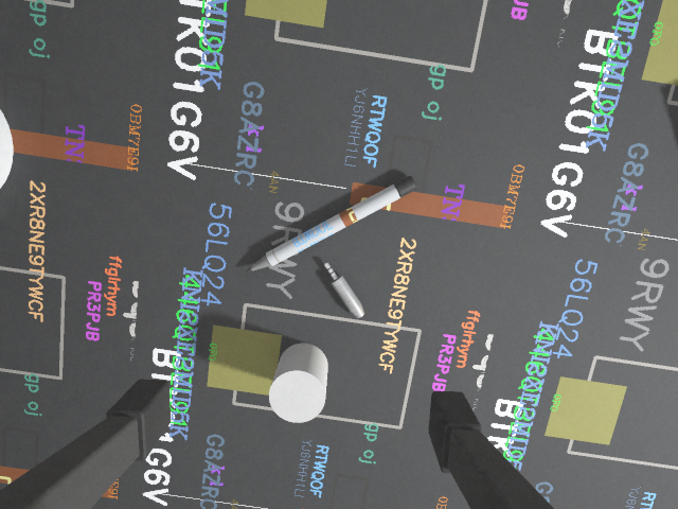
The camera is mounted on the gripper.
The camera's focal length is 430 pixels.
- Give me the depth of the pen located at x=336, y=223.
- 29.1 cm.
- Need depth of the cylinder located at x=300, y=384 from the camera.
- 27.7 cm.
- Range to the plug located at x=345, y=293?
- 30.1 cm.
- Depth estimate for pixel x=654, y=17, please.
- 27.5 cm.
- Let me know whether pixel x=165, y=313 is farther from the camera than 20 cm. Reply YES or NO.
- YES.
- Check whether the distance from the camera to pixel x=227, y=117 exceeds 65 cm. Reply YES or NO.
- NO.
- Is pixel x=245, y=420 out past 80 cm from the camera? Reply YES or NO.
- NO.
